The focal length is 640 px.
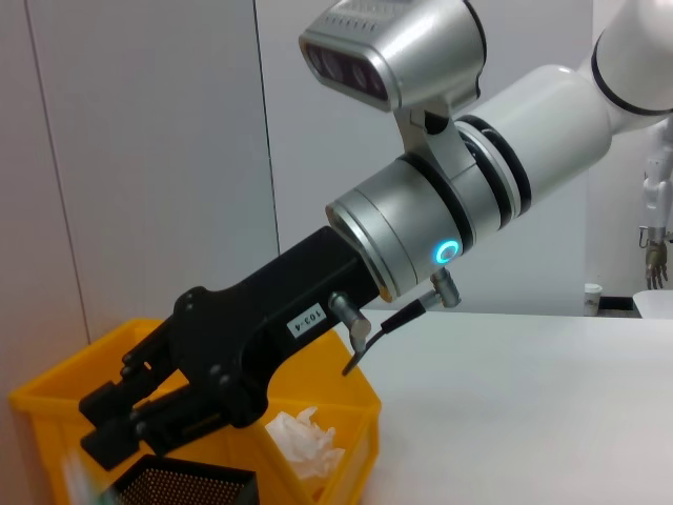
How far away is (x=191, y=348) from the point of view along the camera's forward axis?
29.9 centimetres

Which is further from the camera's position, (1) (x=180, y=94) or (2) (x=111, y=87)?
(1) (x=180, y=94)

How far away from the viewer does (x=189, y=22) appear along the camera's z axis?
65.1 centimetres

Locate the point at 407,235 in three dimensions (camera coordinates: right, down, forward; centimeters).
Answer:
(3.7, -0.9, 30.2)

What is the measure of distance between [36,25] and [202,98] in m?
0.240

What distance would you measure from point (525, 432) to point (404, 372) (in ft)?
0.516

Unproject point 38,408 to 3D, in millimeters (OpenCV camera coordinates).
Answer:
(-189, 100, 420)

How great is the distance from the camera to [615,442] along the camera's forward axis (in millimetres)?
529

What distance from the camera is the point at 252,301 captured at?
306 mm

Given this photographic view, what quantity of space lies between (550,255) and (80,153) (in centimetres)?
57.7

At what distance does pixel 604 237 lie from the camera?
8.724 feet

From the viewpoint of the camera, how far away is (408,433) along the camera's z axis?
1.852 feet

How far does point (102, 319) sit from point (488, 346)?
42.1 centimetres

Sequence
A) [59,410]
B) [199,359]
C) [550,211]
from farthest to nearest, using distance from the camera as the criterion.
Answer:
[550,211] > [59,410] > [199,359]

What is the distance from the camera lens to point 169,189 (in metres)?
0.615

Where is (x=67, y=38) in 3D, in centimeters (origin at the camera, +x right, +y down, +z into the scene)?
(-19.3, -16.0, 47.8)

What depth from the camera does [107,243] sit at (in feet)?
1.720

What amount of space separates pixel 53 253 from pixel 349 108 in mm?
457

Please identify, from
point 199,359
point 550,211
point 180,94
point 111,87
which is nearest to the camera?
point 199,359

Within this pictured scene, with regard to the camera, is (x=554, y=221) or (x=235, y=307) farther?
(x=554, y=221)

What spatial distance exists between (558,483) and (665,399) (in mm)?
175

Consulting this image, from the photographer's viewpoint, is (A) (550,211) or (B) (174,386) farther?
(A) (550,211)

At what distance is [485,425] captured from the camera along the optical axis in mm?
568
